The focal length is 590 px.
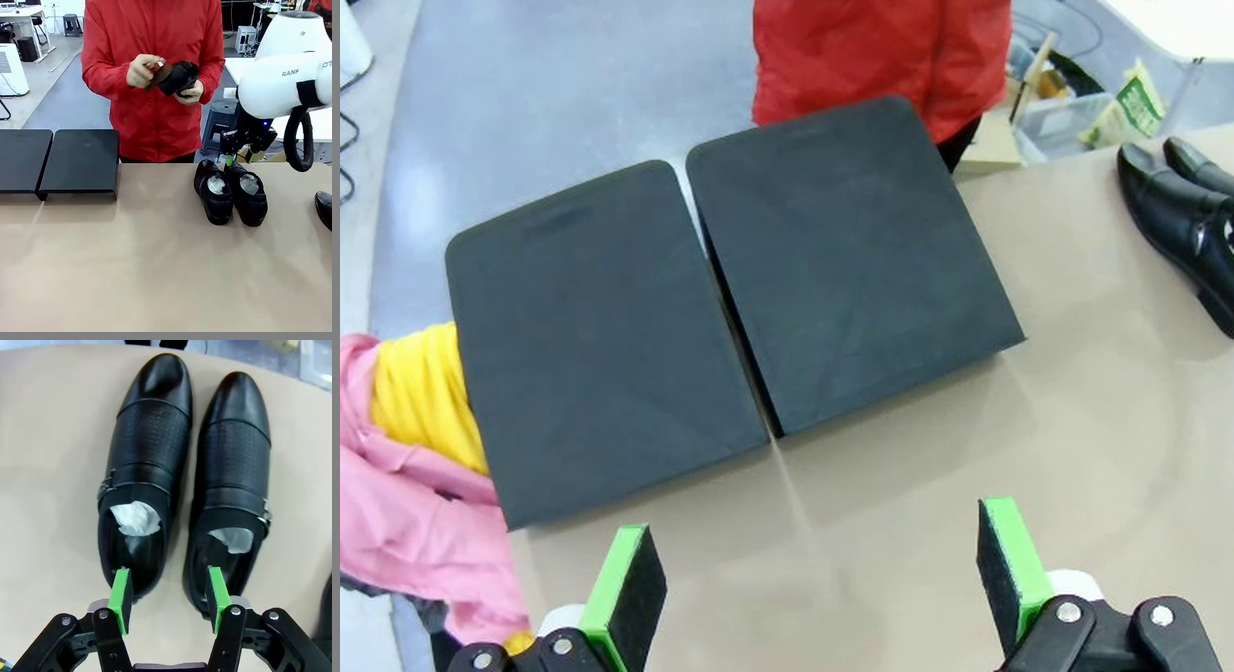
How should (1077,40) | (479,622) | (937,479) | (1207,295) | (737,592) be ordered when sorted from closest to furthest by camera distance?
(737,592) < (937,479) < (1207,295) < (479,622) < (1077,40)

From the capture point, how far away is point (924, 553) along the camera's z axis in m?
0.439

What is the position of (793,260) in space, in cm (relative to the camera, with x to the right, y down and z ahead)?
(0.6, -5.9, 46.1)

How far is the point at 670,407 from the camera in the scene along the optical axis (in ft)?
1.405

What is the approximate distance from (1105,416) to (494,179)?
7.084 feet

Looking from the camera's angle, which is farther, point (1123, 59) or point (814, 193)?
point (1123, 59)

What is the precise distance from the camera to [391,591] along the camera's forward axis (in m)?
0.696

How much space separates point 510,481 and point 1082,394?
1.641 feet

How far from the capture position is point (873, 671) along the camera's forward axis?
0.397 meters

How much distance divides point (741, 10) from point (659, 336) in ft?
8.278

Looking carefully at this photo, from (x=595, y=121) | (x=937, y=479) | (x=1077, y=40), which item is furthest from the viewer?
(x=1077, y=40)

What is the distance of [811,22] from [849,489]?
0.496m

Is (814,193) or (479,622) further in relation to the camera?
(479,622)

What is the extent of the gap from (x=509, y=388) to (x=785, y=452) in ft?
0.760

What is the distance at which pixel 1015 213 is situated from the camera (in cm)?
59.1

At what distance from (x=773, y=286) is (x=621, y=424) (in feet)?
0.513

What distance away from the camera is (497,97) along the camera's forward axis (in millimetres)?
2236

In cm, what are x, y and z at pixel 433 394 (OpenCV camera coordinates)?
(-48.2, 7.5, 69.7)

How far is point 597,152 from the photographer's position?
2.013 meters

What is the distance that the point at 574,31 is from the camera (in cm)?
245.8

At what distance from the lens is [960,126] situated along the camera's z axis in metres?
0.762

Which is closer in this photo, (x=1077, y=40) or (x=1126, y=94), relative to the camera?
(x=1126, y=94)

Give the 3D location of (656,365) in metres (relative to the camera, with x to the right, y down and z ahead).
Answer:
(-0.099, 0.022, 0.434)
